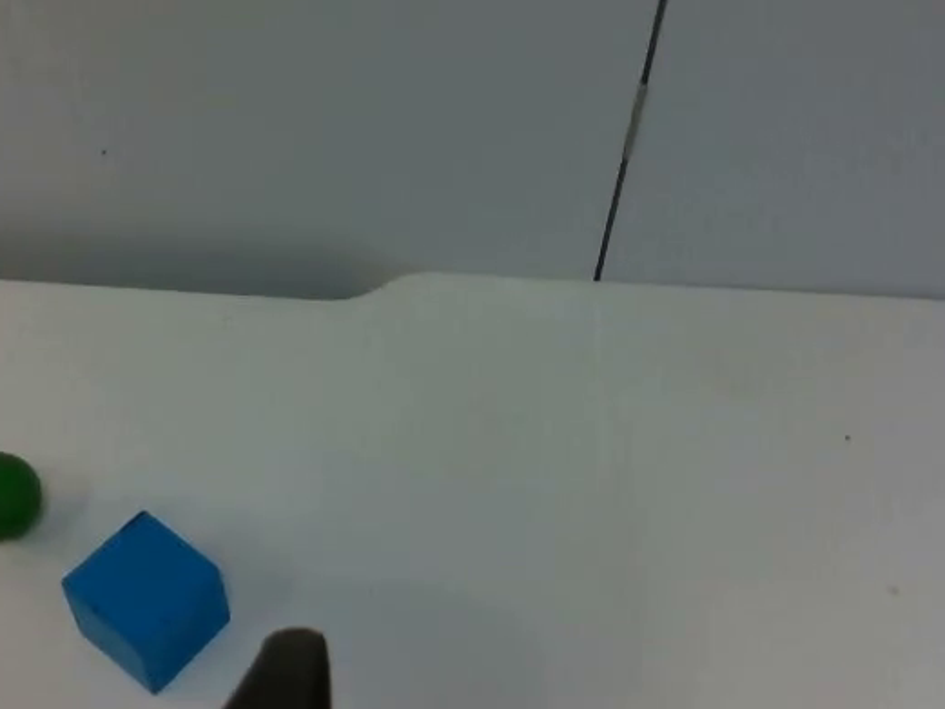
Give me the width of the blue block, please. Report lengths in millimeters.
about 66 millimetres
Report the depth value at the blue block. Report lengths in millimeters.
about 482 millimetres
